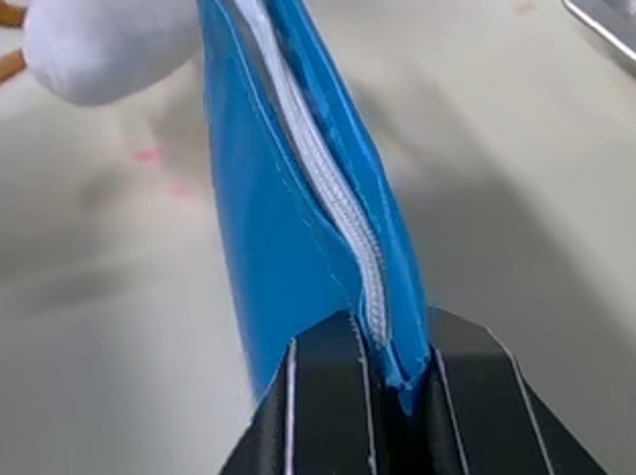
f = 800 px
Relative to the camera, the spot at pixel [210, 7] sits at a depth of 17.2 cm.
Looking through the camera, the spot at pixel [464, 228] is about 22.5 cm away.
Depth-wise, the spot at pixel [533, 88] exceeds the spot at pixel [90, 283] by 4.7 cm.
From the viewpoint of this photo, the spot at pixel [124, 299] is 22.6 cm away.
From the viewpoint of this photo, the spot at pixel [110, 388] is 19.9 cm away.
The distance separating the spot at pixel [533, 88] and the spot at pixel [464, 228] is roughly 8.2 cm.
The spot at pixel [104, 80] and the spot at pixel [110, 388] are 9.8 cm apart.
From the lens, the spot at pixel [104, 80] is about 24.4 cm away.
